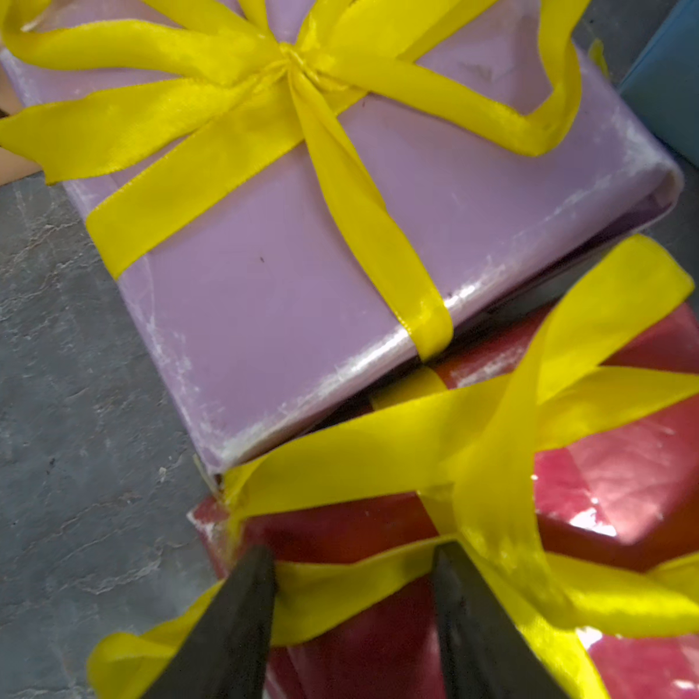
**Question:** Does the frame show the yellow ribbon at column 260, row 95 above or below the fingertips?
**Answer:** In the frame, the yellow ribbon at column 260, row 95 is above the fingertips.

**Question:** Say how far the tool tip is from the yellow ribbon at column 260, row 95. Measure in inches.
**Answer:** The gap from the gripper tips to the yellow ribbon at column 260, row 95 is around 4 inches.

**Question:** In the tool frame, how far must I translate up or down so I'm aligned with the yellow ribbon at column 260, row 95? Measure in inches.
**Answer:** The up/down move of the end effector in its own frame that lines it up with the yellow ribbon at column 260, row 95 is 4 inches up.

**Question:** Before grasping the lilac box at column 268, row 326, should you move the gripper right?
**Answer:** No.

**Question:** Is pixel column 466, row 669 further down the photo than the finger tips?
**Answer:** Yes.

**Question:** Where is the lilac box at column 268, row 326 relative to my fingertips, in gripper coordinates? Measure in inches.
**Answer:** The fingertips will meet the lilac box at column 268, row 326 after a gripper-frame move of 1 inch left, 2 inches up and 1 inch forward.

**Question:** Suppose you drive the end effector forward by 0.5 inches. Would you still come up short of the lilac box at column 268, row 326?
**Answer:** Yes.

